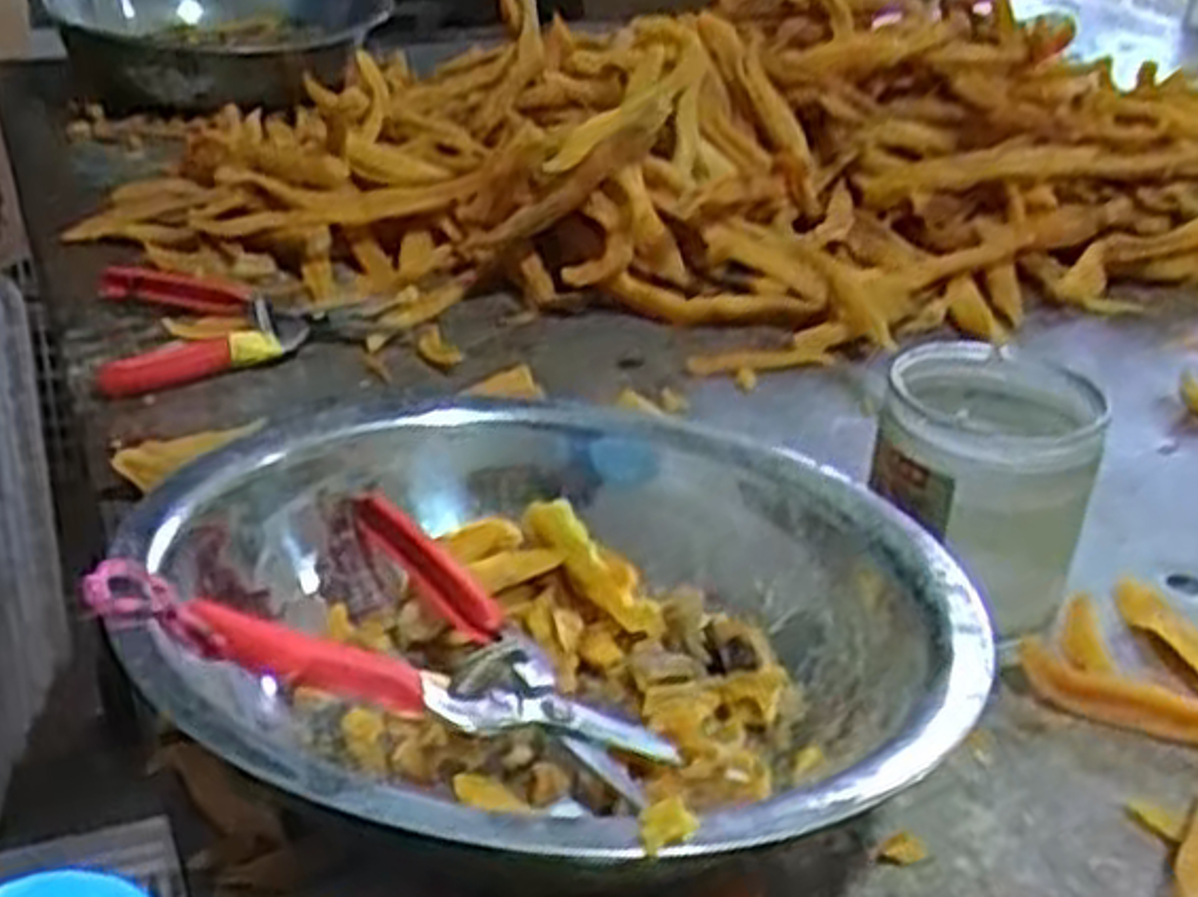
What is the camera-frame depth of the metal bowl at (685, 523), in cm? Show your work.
Edges: (111, 545), (999, 668)
Actual size parallel to the image plane ≈ 30.3 cm
Size in the image = √((999 − 111)² + (668 − 545)²) = 896 px
Focal length ≈ 1460 px
Depth = focal length × actual size / size in the image = 1460 × 30.3 / 896 = 49.4 cm
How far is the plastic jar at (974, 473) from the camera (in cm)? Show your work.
Edges: (1002, 346), (1002, 641)
Actual size parallel to the image plane ≈ 11.9 cm
Size in the image = 641 − 346 = 295 px
Depth = focal length × actual size / size in the image = 1460 × 11.9 / 295 = 58.9 cm
